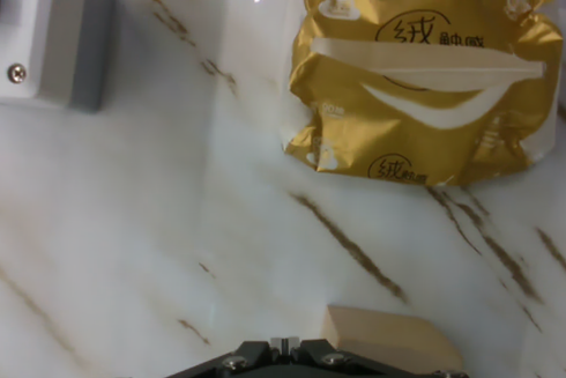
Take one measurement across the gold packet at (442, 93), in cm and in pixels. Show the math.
Actual size: about 12.7 cm
Opposite edges: (287, 93), (556, 93)
Size in the image = 556 - 287 = 269 px
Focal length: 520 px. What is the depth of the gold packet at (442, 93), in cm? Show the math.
Depth = focal length * actual size / size in the image = 520 * 12.7 / 269 = 24.6 cm
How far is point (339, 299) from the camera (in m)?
0.298
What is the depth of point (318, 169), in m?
0.272
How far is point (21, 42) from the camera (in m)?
0.214
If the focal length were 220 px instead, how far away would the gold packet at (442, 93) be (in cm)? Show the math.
Depth = focal length * actual size / size in the image = 220 * 12.7 / 269 = 10.4 cm
